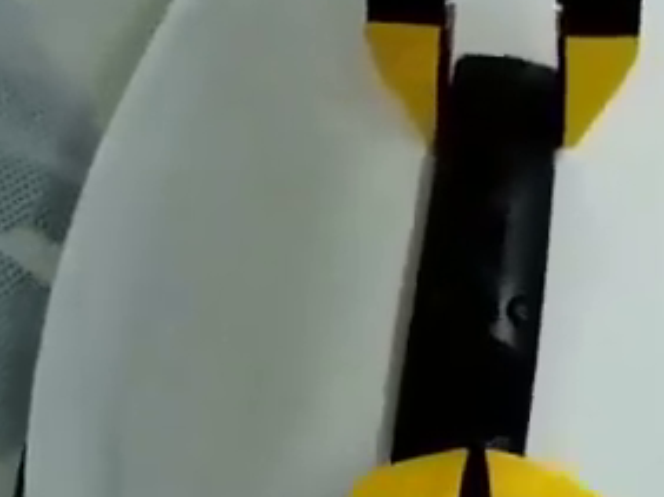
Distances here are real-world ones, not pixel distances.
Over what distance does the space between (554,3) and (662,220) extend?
0.10 meters

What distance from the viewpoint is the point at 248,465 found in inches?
6.22

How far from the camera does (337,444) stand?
153mm

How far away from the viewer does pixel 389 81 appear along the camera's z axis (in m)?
0.16

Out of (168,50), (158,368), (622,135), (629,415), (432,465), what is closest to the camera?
(432,465)

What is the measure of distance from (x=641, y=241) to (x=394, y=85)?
0.331 feet

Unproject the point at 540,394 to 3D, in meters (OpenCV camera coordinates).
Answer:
(0.063, 0.047, 0.142)

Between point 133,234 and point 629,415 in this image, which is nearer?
point 629,415

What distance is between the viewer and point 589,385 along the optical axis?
0.453 feet

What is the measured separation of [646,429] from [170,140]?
20.6 cm

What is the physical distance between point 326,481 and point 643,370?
0.360 ft

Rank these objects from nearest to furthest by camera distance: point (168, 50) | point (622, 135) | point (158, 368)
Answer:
1. point (622, 135)
2. point (158, 368)
3. point (168, 50)

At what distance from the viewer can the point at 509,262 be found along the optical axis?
0.15 meters

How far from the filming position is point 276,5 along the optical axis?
0.20 m

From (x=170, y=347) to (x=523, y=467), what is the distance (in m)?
0.13

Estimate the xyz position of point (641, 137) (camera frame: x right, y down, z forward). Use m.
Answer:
(0.110, -0.040, 0.151)

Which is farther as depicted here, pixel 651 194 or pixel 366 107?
pixel 366 107

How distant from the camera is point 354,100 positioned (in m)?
0.18

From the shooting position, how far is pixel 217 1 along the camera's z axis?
21.1cm

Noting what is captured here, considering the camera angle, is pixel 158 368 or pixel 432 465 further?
pixel 158 368

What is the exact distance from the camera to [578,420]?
0.14 m

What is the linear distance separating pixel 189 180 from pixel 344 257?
2.78 inches

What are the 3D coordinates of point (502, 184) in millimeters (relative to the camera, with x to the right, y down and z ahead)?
(56, -21, 156)
